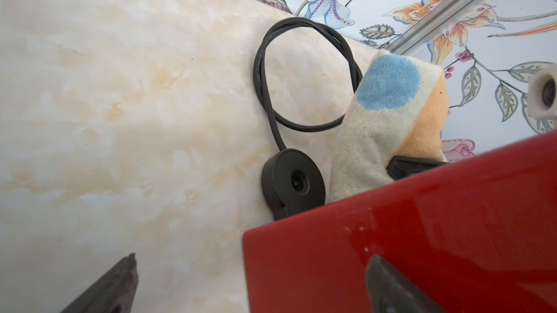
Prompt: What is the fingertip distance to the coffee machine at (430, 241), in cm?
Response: 6cm, roughly.

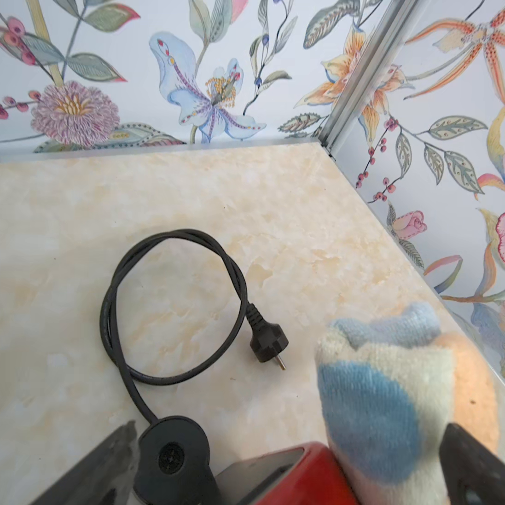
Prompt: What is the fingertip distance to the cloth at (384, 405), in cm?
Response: 3cm, roughly.

